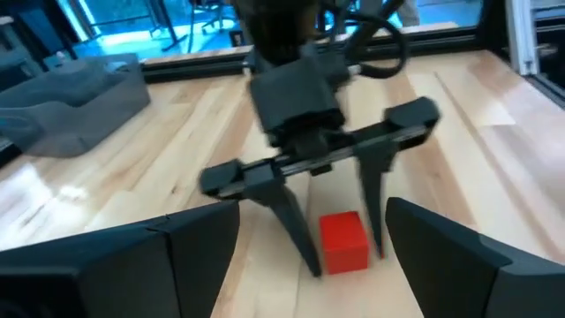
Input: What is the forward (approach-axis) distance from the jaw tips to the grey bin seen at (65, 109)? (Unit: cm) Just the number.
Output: 27.3
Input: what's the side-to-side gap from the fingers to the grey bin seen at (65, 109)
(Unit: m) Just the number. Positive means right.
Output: -0.298
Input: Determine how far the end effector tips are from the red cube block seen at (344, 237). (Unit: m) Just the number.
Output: 0.101
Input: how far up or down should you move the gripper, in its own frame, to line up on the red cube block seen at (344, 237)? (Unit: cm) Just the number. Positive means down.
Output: 6.2
